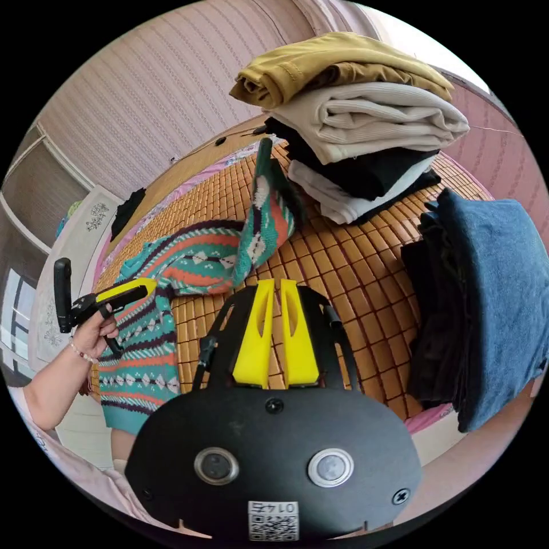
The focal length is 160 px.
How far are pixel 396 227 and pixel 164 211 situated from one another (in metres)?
1.068

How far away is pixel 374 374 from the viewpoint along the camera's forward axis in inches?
7.84

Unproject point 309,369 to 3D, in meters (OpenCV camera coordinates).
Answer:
(0.015, 0.038, 0.061)

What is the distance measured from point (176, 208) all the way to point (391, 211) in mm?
911

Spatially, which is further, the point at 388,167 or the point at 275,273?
the point at 275,273

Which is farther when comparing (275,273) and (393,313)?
(275,273)

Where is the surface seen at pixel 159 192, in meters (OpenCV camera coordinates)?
(-0.977, -0.752, 1.039)

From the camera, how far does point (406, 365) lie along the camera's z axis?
0.599ft

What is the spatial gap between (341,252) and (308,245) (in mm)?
72

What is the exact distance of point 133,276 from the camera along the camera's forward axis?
0.564 metres

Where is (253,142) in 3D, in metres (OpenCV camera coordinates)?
(-0.125, -0.853, 0.765)

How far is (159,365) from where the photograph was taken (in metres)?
0.330

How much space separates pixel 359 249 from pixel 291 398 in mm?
311

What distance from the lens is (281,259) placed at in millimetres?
342

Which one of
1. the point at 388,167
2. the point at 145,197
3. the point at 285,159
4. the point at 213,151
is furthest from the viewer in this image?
the point at 145,197

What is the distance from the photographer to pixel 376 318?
23.2 cm

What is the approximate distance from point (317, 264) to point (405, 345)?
220 mm

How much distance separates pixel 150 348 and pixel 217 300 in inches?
11.19

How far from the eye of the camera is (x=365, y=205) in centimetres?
27.6

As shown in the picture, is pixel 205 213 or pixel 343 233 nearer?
pixel 343 233

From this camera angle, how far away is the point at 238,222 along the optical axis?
0.424 meters

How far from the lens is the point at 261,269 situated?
13.66 inches

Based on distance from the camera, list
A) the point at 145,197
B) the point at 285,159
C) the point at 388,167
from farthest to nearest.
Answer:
the point at 145,197 > the point at 285,159 > the point at 388,167
